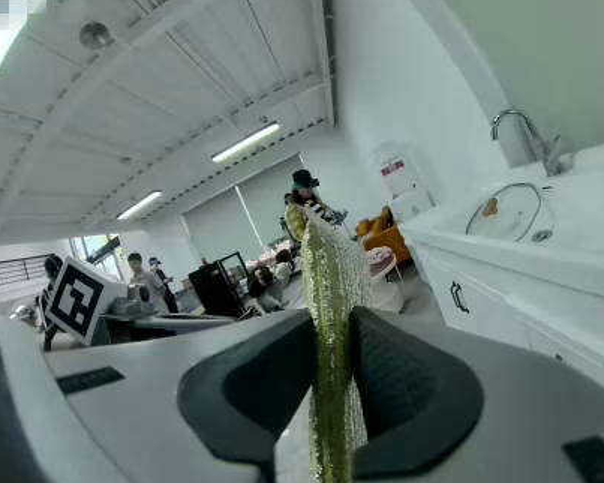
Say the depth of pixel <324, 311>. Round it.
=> 0.11 m
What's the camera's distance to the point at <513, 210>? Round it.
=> 0.53 m
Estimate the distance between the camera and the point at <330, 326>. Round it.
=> 0.11 m
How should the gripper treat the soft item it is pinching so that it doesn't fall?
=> Keep a firm, steady grip.
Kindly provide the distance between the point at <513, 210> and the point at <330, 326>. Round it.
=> 0.79 m
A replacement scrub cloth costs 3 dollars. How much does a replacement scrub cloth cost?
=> A replacement scrub cloth costs 3 dollars.
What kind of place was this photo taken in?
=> It is a large indoor room with white walls, a high sloped ceiling and a sink along one side.
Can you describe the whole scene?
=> A gripper with black fingers holds a shiny yellowish-green and silvery cloth-like item up close to the camera. To the right is a white sink with a curved metal faucet above a white cabinet. In the background, several people are among furniture and equipment in a bright room with strip lights on the ceiling.
